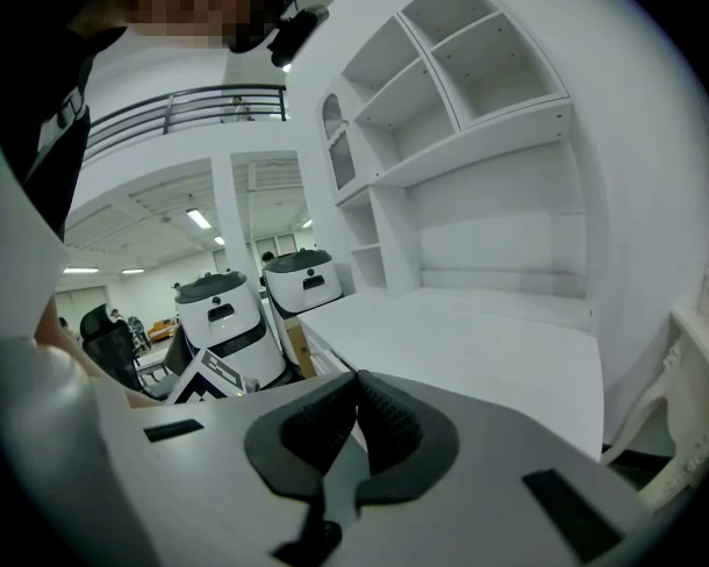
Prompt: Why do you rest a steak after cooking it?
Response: Resting lets the juices settle back into the meat so fewer run out when it's cut.

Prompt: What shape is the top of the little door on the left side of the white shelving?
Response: It's rounded into an arch.

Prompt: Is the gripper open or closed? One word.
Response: Closed

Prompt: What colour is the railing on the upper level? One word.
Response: Black

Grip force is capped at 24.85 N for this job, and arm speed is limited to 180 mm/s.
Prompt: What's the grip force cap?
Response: 24.85 N

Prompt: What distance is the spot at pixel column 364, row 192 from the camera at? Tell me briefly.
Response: Roughly 76.1 cm from the viewpoint.

